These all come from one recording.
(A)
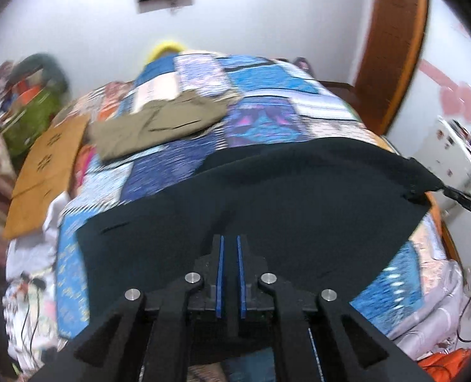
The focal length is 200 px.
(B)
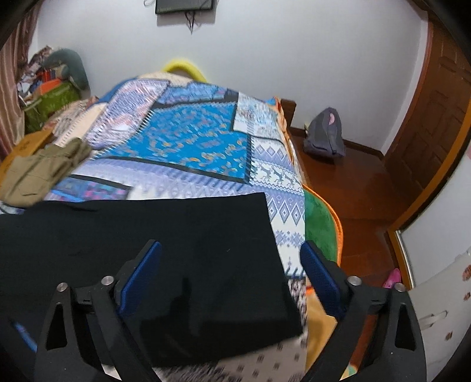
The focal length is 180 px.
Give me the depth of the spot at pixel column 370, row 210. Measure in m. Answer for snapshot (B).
Around 1.049 meters.
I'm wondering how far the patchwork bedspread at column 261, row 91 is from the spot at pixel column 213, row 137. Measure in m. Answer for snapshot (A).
Around 0.194 meters.
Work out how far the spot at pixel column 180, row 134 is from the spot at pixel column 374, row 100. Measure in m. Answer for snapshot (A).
Around 2.291 meters.
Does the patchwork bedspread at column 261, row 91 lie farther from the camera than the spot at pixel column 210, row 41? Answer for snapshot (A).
No.
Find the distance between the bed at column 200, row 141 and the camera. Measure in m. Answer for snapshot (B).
Around 0.317 meters.
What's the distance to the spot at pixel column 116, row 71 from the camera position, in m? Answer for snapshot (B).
Around 1.046 meters.
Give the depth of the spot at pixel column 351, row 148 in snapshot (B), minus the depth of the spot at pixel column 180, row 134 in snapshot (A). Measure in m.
1.167 meters.
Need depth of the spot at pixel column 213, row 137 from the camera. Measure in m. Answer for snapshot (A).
Around 0.408 meters.
